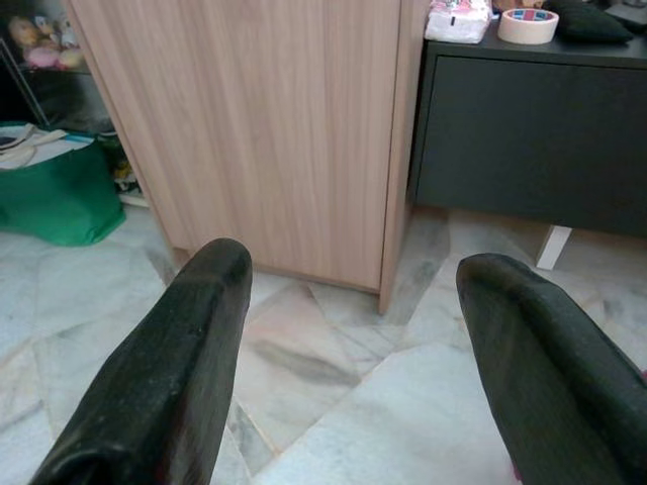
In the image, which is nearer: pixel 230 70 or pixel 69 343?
pixel 230 70

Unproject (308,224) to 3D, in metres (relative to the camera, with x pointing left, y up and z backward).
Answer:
(0.037, 0.039, -0.851)

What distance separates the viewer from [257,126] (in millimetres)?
726

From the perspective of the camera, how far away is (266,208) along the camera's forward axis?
85.6 centimetres

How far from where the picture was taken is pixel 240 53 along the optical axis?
64.2cm

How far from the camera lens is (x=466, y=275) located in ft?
0.32

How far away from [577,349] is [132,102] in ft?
2.83

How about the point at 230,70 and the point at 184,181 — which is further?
the point at 184,181

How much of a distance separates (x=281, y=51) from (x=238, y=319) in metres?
0.61

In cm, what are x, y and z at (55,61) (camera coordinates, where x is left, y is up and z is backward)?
(72.5, 48.9, -108.8)

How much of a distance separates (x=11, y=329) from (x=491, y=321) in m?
1.21

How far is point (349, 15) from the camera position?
1.832ft

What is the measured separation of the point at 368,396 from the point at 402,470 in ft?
0.49

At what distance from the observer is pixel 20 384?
0.88 m

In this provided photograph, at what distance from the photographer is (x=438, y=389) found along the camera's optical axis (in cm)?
83.5

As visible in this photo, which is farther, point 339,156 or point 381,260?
point 381,260

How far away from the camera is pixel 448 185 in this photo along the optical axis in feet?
2.89

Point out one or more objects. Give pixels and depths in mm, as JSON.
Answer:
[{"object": "light wooden cabinet", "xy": [264, 121], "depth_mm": 715}]
